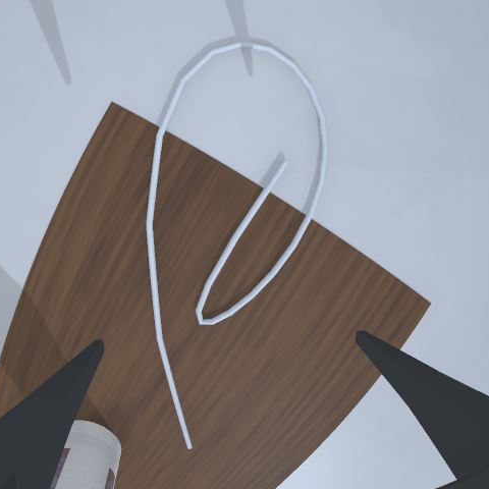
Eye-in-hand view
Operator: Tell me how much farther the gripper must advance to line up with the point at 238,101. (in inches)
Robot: 3.5in
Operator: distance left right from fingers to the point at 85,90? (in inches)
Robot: 3.4in left
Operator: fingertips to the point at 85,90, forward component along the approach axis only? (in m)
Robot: 0.088m
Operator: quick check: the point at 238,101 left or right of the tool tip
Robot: Right
